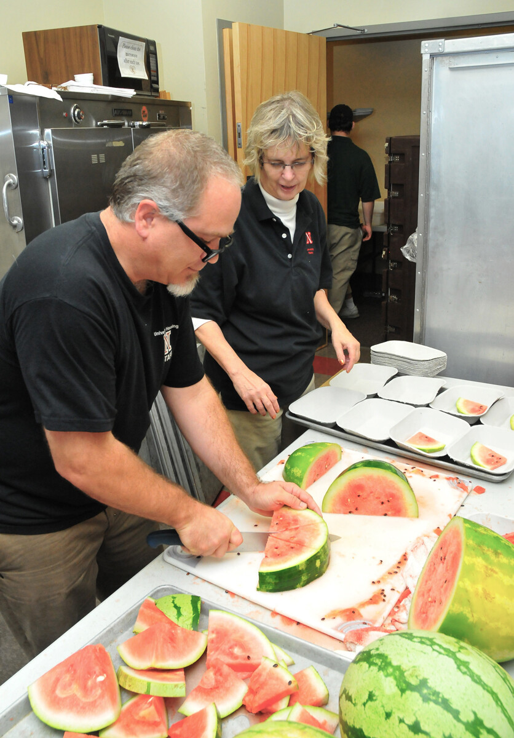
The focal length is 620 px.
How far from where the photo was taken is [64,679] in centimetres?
108

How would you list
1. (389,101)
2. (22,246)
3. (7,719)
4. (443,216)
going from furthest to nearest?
(389,101)
(22,246)
(443,216)
(7,719)

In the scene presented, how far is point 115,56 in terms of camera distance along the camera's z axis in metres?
3.98

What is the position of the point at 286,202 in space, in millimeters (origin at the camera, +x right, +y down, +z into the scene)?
(105, -598, 2213)

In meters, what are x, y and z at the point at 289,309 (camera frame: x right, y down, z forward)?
(0.12, -0.22, 2.24)

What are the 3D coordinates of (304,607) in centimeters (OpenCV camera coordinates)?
(10, 49, 127)

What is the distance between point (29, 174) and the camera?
343cm

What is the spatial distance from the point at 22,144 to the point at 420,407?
261 cm

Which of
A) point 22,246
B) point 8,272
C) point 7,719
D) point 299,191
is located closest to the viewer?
point 7,719

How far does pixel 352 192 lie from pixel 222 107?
1.72m

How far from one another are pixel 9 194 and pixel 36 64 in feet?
4.09

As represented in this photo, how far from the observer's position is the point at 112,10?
198 inches

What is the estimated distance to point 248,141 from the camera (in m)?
2.19

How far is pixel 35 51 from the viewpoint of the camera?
407 cm

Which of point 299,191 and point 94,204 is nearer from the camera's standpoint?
point 299,191

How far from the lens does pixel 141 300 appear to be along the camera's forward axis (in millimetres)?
1378

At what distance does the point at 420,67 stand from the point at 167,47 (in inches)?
169

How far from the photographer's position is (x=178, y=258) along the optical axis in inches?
50.3

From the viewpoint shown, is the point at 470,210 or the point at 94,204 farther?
the point at 94,204

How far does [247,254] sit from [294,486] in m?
0.96

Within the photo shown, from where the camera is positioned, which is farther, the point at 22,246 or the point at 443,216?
the point at 22,246

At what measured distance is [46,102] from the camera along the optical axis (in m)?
3.40

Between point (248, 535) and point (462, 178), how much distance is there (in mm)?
1762
